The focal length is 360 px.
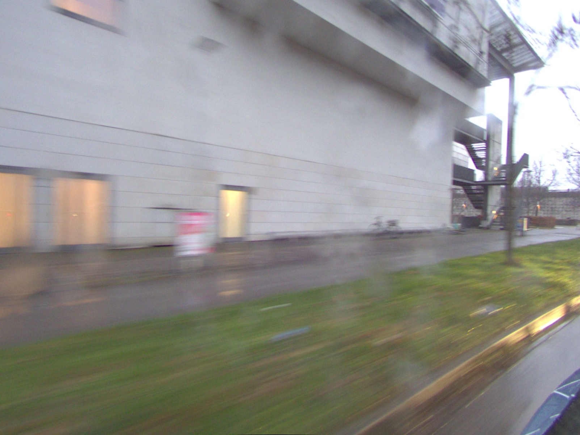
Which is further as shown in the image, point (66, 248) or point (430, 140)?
point (430, 140)

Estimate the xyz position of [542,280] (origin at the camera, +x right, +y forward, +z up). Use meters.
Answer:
(4.96, 7.28, -1.18)

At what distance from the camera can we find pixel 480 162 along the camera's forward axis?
1510 inches

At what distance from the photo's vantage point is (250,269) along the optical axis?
7996 mm

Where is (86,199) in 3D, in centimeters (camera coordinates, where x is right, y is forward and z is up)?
(-590, 1020, 50)

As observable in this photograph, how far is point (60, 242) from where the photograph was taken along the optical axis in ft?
32.0

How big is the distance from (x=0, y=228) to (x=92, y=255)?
2238mm

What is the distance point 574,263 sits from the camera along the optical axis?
10.1m

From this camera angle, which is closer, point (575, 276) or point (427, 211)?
point (575, 276)

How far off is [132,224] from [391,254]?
8.26 meters

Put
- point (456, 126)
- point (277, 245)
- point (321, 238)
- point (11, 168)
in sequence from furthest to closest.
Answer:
1. point (456, 126)
2. point (321, 238)
3. point (277, 245)
4. point (11, 168)

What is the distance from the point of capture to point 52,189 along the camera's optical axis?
9548mm

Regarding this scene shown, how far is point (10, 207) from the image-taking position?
29.3ft

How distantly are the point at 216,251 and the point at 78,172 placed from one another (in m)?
4.47

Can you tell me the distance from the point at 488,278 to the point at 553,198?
85575 millimetres

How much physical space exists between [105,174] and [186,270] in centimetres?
502

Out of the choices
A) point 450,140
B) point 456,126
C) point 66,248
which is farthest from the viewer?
point 456,126

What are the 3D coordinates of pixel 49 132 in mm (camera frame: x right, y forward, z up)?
(-6494, 9462, 2223)

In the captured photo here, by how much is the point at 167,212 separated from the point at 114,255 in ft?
8.71

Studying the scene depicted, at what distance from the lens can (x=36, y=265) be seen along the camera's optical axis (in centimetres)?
744

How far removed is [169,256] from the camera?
9.29 m

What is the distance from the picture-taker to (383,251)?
41.0 feet

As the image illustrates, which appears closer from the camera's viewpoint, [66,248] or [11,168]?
[11,168]
